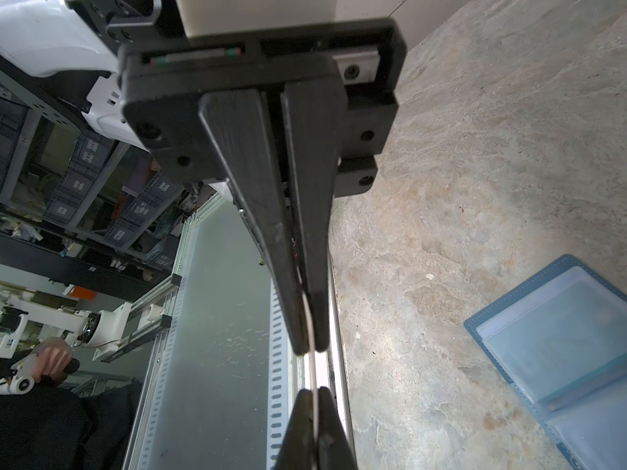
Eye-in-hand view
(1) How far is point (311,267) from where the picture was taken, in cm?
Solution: 7.8 cm
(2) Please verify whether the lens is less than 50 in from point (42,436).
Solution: Yes
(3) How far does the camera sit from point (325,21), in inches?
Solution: 3.7 in
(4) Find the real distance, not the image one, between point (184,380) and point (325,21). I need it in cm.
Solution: 61.6 cm
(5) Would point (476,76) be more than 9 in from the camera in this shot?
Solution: Yes
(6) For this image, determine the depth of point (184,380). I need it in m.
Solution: 0.524 m
